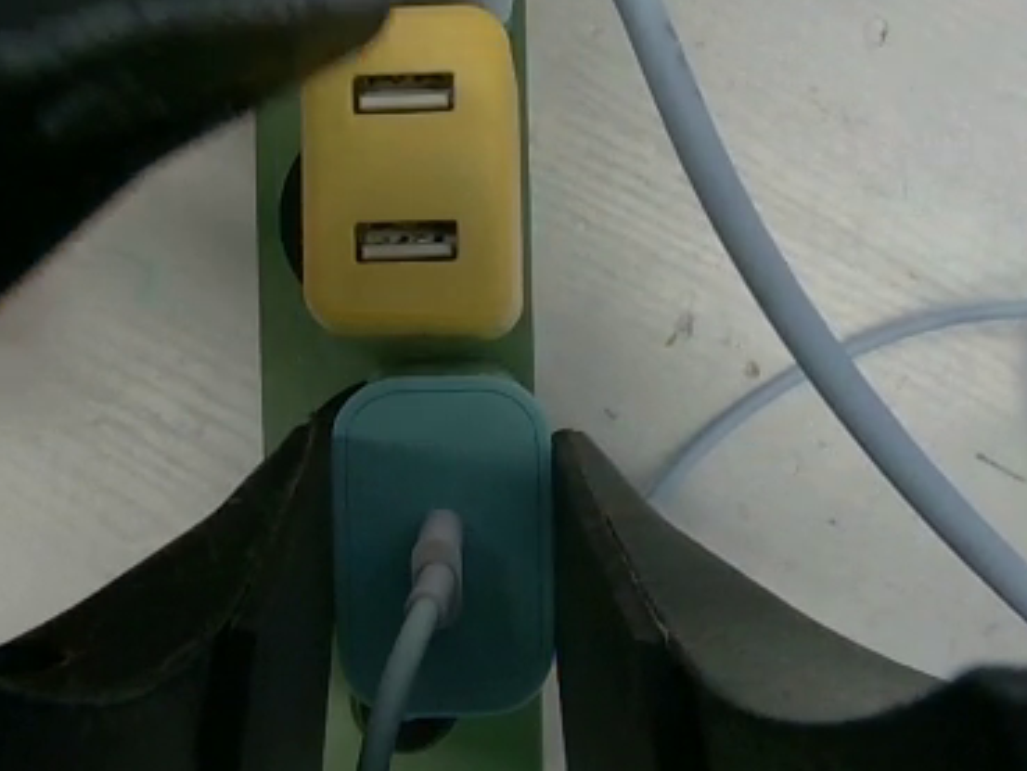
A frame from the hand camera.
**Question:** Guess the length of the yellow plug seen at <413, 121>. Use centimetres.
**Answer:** around 3.9 centimetres

